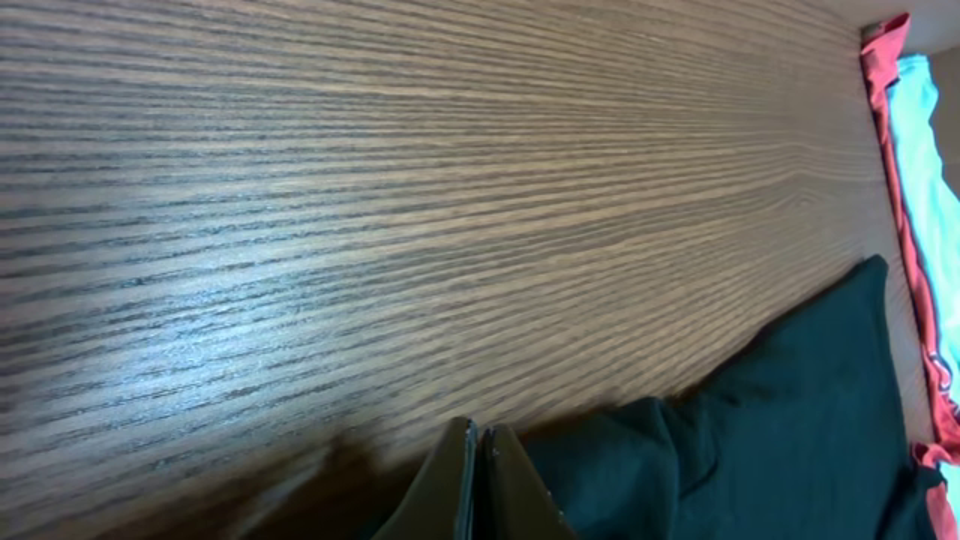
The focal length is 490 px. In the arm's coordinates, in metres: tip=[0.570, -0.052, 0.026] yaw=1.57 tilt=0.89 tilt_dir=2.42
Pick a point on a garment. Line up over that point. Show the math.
Garment: at (768, 459)
Going straight down, the gripper lands at: (395, 425)
Error right in the picture ≈ 0.213 m
Error up in the picture ≈ -0.034 m
Picture right, in the arm's axes = (cos(yaw), sin(yaw)) = (cos(1.57), sin(1.57)) = (0.001, 1.000)
Picture up, in the arm's axes = (-sin(yaw), cos(yaw)) = (-1.000, 0.001)
Move = error right × picture right + error up × picture up = 0.213 × (0.001, 1.000) + (-0.034) × (-1.000, 0.001) = (0.034, 0.213) m
Goal = tip + move = (0.570, -0.052) + (0.034, 0.213) = (0.604, 0.161) m
Distance to move = √(0.034² + 0.213²) = 0.216 m
Lined up already (within 0.02 m)? 0.216 ≥ 0.02, so no
